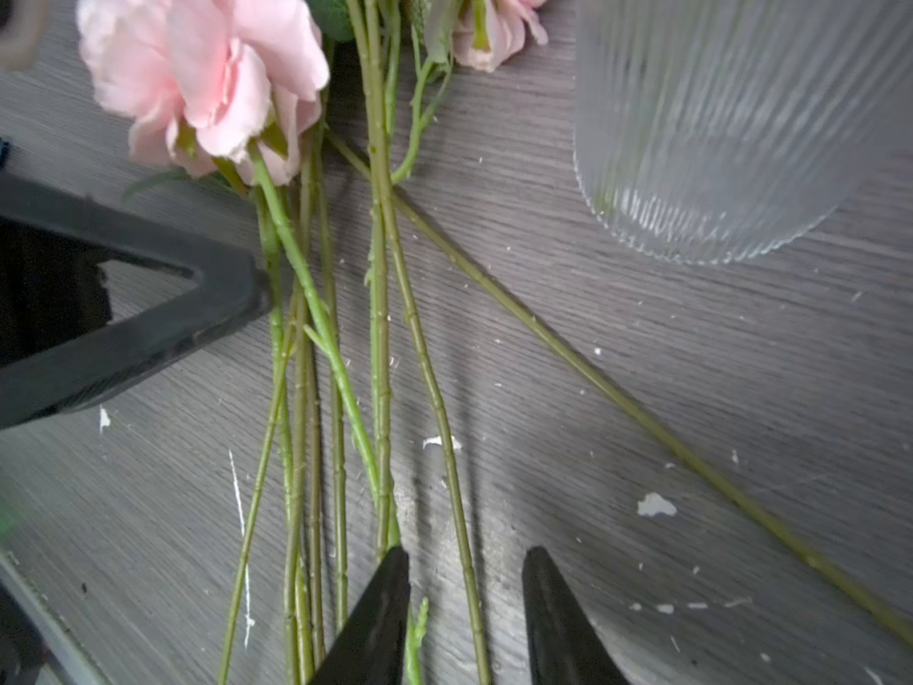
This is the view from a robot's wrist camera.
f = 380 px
(1) If this photo were flipped top to bottom, which half would the pink bloom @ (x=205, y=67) appear in, left or right?
A: right
B: left
Solution: B
(2) Seen through the back of a slide of this image, which side holds the pink bloom, left or right?
A: left
B: right
Solution: B
